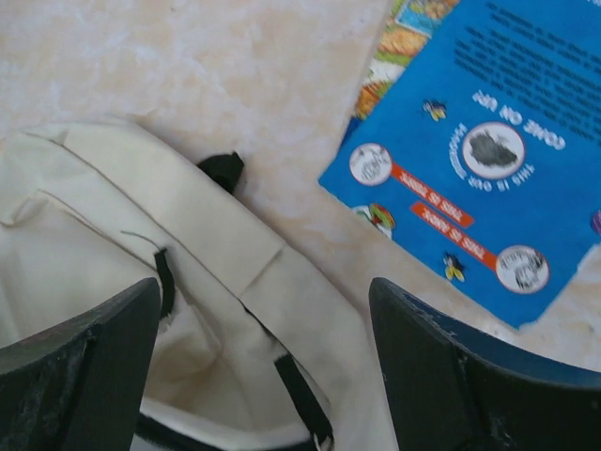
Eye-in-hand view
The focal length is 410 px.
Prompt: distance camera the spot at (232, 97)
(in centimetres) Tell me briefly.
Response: It's 30.2 centimeters away.

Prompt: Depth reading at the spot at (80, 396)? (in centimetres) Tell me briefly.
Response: That's 8.3 centimeters.

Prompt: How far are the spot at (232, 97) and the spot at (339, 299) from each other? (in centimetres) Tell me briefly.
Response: Best guess: 16.7 centimeters.

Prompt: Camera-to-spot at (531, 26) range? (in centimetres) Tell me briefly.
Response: Depth: 22.2 centimeters.

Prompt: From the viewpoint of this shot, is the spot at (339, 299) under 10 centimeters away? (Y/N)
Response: N

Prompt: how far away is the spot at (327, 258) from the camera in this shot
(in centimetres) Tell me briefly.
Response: Around 27.2 centimeters.

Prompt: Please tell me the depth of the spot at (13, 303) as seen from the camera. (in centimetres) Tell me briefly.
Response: Approximately 25.1 centimeters.

